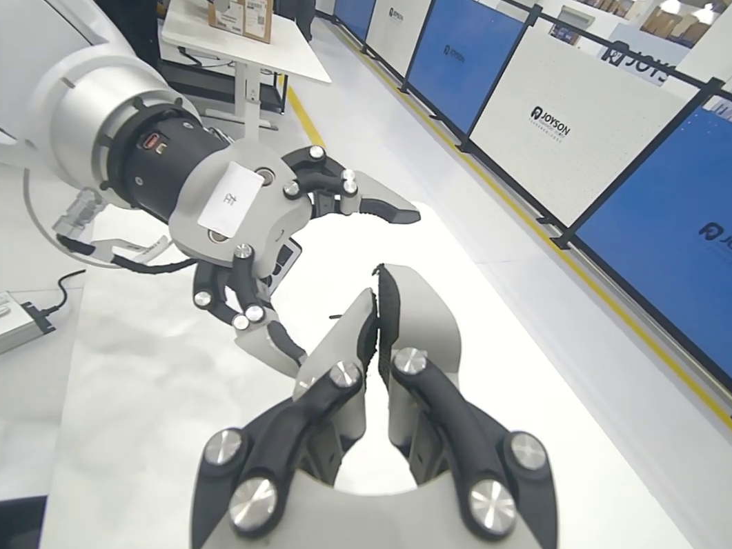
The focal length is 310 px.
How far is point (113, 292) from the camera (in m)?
0.32
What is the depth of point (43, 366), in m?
0.82
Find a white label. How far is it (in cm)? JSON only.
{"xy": [229, 203], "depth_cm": 18.5}
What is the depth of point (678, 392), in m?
1.56
